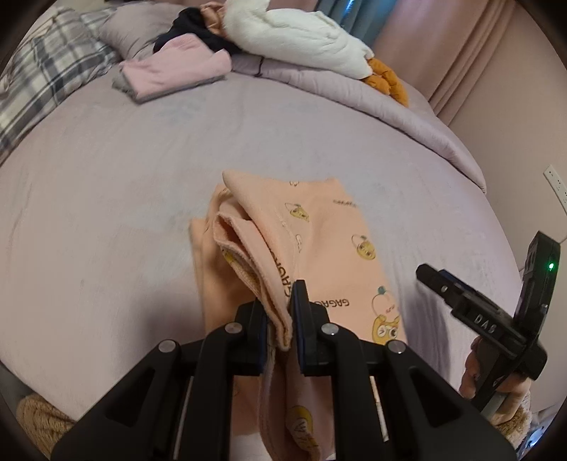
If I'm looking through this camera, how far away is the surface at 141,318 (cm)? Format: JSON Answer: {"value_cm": 14.0}
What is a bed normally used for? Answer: A bed is normally used for sleeping or resting.
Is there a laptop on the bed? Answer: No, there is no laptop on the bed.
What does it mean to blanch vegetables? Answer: Boil them briefly, then cool them quickly.
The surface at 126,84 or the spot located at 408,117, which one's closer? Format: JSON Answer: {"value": "surface at 126,84"}
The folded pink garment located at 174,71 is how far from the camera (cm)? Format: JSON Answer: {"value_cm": 30.3}
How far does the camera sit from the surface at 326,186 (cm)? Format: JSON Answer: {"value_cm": 24.6}
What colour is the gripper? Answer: The gripper is black.
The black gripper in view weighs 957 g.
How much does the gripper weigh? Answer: 957 g
